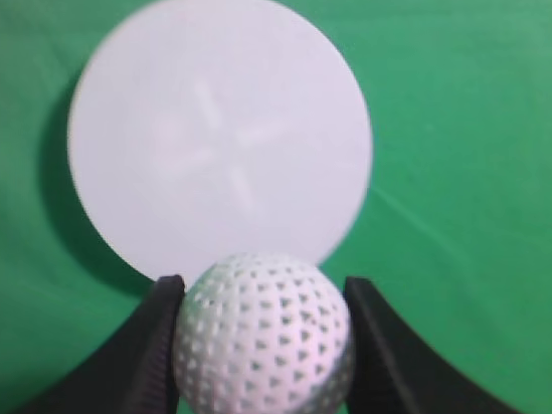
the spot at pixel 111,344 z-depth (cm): 9
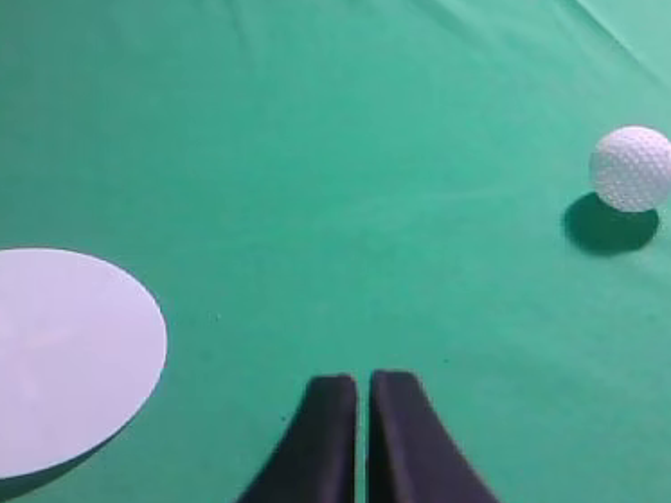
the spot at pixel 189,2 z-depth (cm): 60
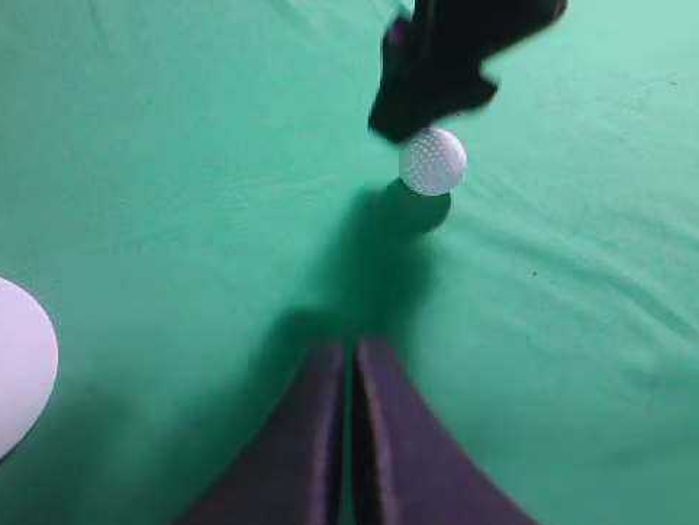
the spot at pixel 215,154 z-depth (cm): 44
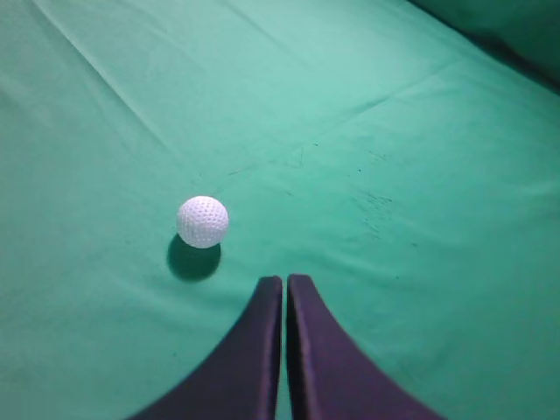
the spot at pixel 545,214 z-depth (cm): 47
